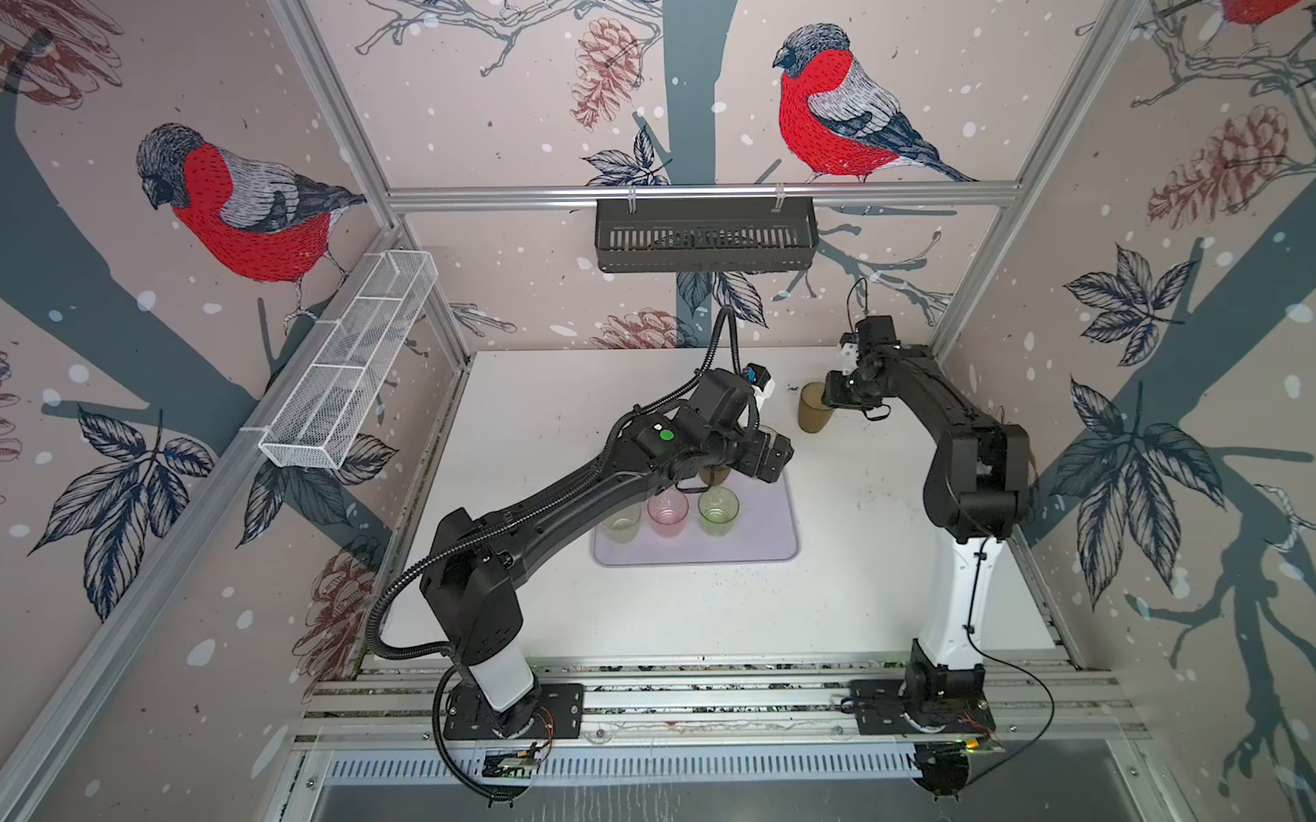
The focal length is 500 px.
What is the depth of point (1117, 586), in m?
0.762
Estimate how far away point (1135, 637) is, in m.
0.735
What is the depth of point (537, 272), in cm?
109.9
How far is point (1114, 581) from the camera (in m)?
0.767
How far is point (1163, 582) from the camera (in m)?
0.678
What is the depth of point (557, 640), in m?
0.819
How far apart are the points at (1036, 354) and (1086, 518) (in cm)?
29.9
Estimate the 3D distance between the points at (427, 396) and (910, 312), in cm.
116.2
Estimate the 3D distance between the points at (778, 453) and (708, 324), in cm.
59.9
